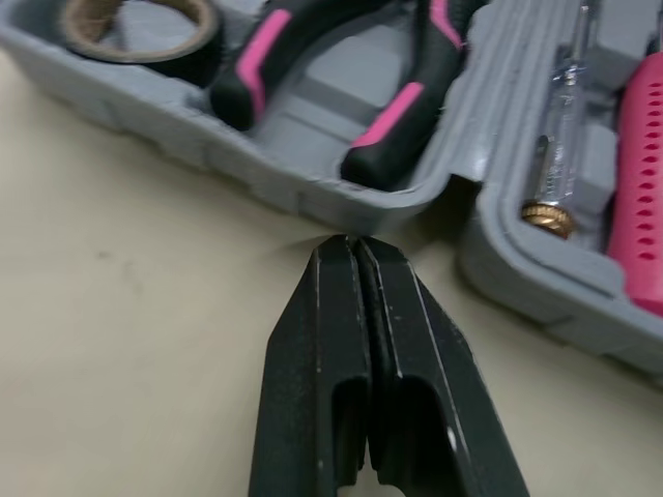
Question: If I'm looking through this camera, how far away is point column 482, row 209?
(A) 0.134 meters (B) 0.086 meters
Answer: B

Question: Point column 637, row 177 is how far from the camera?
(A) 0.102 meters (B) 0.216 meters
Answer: A

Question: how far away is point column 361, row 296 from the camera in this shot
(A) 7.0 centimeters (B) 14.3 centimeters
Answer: A

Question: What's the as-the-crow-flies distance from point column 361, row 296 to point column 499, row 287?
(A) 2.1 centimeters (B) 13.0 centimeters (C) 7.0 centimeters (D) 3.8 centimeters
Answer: D

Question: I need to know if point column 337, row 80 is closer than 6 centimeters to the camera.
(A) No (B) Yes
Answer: A

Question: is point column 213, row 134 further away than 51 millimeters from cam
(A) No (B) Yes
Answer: B

